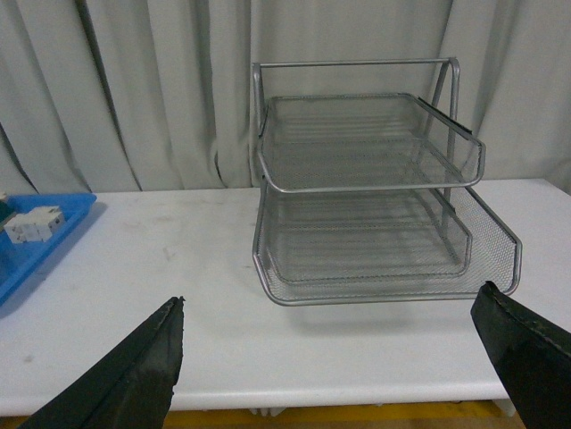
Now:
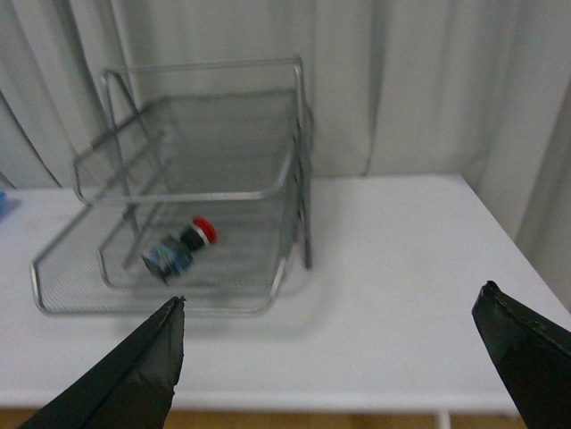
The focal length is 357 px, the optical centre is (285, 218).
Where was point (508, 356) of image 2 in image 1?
on the gripper
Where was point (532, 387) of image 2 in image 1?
on the gripper
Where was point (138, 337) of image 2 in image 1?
on the gripper
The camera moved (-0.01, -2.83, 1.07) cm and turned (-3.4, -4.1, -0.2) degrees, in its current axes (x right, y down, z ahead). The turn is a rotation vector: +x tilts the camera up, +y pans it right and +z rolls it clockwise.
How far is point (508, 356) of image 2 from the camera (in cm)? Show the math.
In image 1: it moves with the camera, so can't triangulate
Depth ≈ 8.6 cm
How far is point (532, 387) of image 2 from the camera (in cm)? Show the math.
In image 1: it moves with the camera, so can't triangulate
Depth ≈ 7.9 cm
